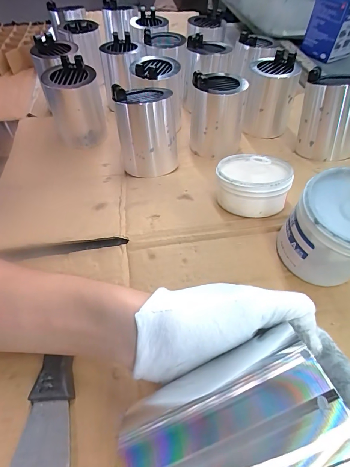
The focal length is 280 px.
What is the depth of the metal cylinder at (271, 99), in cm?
52.0
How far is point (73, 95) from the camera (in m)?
0.445
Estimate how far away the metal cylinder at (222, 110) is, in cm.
47.1
